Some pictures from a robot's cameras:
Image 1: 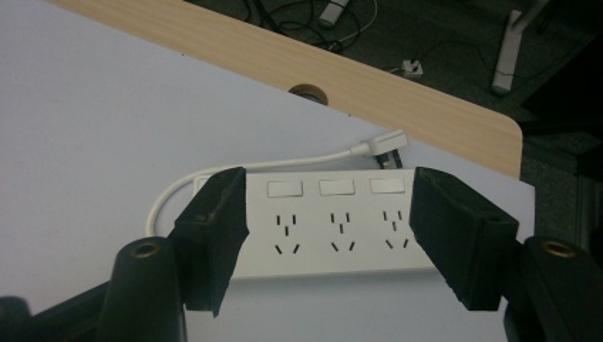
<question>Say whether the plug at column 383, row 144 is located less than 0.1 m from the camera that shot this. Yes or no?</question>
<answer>No.</answer>
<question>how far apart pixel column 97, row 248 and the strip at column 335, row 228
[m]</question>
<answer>Between pixel column 97, row 248 and the strip at column 335, row 228, the distance is 0.196 m.</answer>
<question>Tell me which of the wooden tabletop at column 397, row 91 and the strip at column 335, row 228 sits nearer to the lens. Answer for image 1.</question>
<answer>Of the wooden tabletop at column 397, row 91 and the strip at column 335, row 228, nearest the camera position is the strip.</answer>
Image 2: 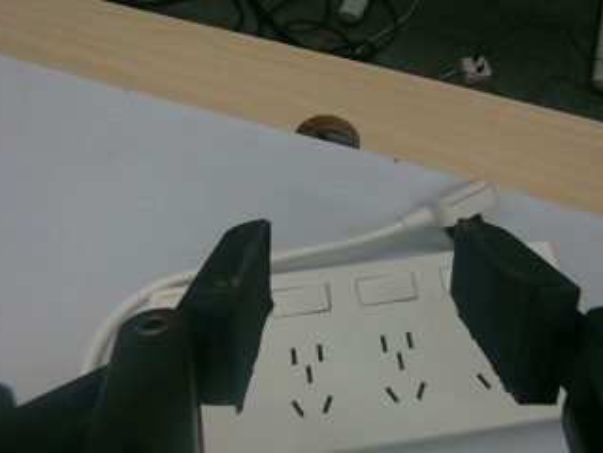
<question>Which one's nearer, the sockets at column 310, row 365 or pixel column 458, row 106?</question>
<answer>Looking at the sockets at column 310, row 365 and pixel column 458, row 106, what sits nearer the lens is the sockets at column 310, row 365.</answer>
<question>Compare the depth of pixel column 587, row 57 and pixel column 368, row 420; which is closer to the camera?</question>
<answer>Checking pixel column 587, row 57 against pixel column 368, row 420, the one with less depth is pixel column 368, row 420.</answer>
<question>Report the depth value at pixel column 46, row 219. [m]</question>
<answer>From the viewpoint of this photo, pixel column 46, row 219 is 0.263 m away.</answer>
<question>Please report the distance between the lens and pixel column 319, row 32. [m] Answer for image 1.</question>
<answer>Seen from the camera, pixel column 319, row 32 lies at a depth of 1.213 m.</answer>
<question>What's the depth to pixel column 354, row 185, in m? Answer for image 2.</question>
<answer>The photo places pixel column 354, row 185 at a depth of 0.259 m.</answer>
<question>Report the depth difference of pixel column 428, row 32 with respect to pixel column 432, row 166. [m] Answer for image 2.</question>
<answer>From the camera, pixel column 428, row 32 is more distant than pixel column 432, row 166 by 0.837 m.</answer>
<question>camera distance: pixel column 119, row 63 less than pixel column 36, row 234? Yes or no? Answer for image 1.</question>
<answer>No.</answer>
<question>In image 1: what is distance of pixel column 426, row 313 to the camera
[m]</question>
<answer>The z-distance from the camera to pixel column 426, row 313 is 0.247 m.</answer>
